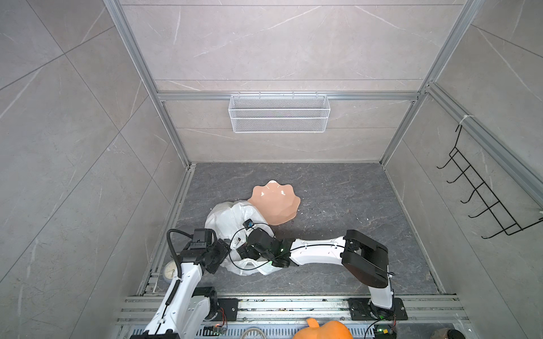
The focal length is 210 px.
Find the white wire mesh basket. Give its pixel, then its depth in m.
(305, 115), 0.897 m
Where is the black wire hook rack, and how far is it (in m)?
(495, 209), 0.644 m
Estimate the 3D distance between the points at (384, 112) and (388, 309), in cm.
84.9
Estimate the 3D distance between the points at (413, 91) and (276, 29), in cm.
66.7
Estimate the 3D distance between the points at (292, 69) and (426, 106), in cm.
62.9
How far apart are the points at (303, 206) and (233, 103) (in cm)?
59.0
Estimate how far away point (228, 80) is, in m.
0.889
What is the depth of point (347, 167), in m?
1.212
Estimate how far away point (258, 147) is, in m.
1.179
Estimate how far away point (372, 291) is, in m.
0.586
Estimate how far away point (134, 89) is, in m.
0.822
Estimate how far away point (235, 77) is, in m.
0.885
